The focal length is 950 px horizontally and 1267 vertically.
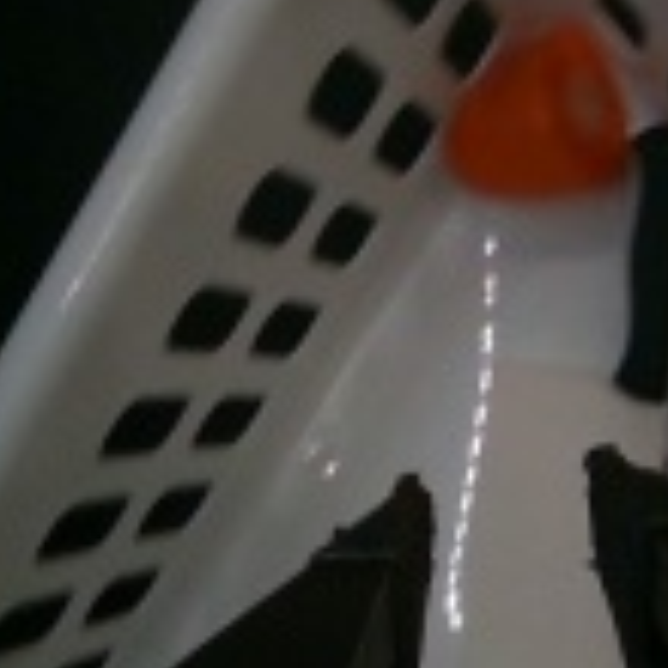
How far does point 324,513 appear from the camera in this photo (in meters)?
0.295

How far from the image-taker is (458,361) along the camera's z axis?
28.2 cm

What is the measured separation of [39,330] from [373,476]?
121 mm

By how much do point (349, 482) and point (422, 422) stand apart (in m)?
0.027

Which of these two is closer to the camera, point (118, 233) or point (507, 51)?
point (118, 233)

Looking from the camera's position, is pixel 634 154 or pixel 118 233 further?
pixel 634 154

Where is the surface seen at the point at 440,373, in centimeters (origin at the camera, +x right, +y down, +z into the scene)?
(3.2, 0.9, 28.5)

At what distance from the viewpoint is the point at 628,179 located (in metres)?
0.261

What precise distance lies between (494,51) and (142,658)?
0.181m

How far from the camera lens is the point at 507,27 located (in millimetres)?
255

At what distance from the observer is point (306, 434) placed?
29.7 cm

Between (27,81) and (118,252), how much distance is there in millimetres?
160

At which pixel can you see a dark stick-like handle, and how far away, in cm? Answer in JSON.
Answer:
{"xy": [658, 288], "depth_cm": 25.0}

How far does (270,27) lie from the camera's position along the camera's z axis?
0.612 feet

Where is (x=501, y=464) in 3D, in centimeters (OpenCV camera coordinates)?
(4.9, 2.9, 27.4)

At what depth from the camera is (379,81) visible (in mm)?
233

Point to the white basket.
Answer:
[167,488]

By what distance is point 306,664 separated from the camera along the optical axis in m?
0.092
